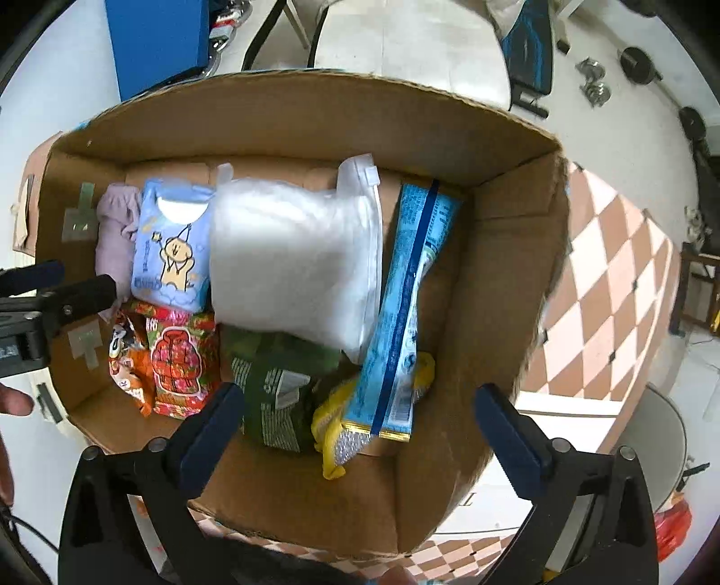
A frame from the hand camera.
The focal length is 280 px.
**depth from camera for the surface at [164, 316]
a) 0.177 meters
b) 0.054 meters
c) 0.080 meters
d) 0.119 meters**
a

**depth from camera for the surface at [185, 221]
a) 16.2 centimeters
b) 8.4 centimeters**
a

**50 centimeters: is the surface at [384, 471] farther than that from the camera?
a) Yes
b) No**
b

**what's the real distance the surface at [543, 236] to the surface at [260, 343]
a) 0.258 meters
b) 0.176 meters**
b

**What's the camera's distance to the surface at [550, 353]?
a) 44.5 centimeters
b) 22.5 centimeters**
b

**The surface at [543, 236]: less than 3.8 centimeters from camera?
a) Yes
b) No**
b

